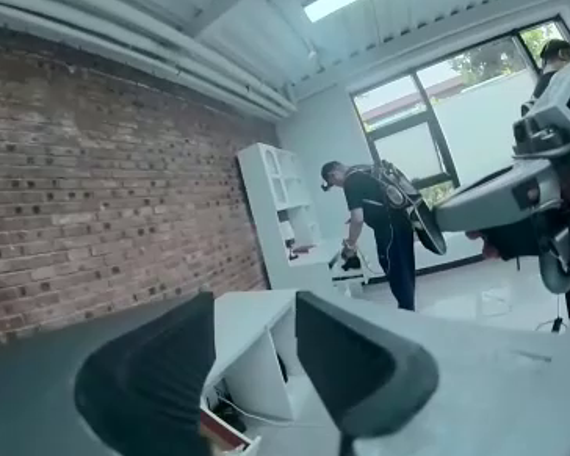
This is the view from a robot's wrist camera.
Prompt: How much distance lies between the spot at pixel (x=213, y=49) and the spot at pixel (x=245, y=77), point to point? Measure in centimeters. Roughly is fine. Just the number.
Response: 44

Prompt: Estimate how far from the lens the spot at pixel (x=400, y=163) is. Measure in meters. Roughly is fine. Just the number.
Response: 2.95

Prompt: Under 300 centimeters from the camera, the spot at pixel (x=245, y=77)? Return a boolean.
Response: True

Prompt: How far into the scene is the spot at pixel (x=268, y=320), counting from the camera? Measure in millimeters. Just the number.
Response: 1169

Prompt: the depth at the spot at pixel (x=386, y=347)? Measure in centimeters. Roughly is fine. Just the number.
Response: 6

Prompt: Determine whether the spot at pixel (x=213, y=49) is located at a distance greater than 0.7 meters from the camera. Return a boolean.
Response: True

